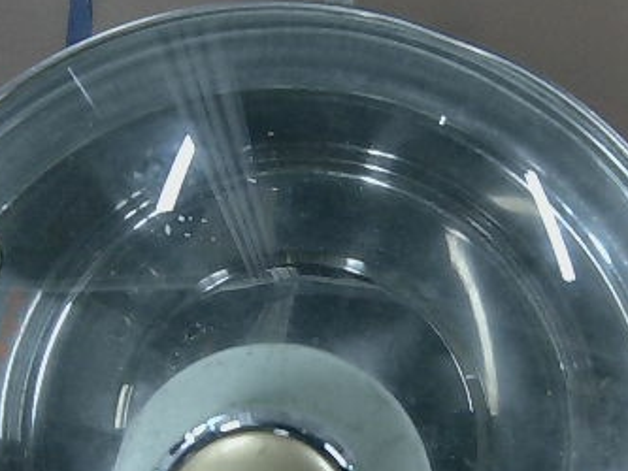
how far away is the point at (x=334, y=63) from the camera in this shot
22.2 centimetres
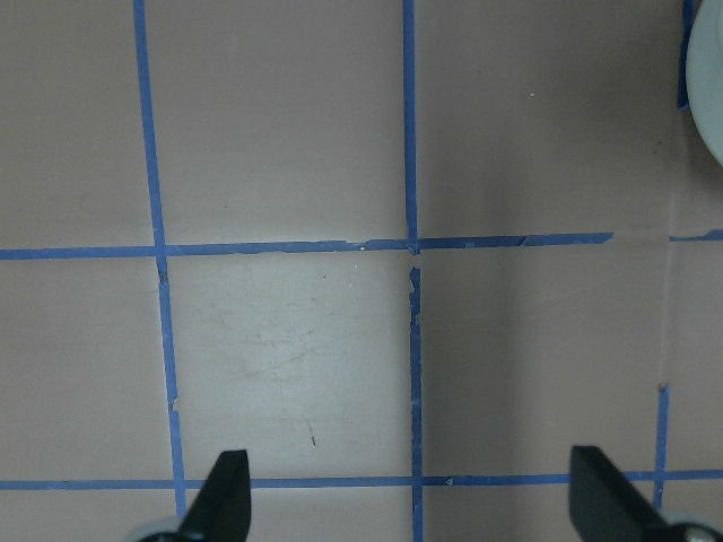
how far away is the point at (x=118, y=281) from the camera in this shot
50.0 centimetres
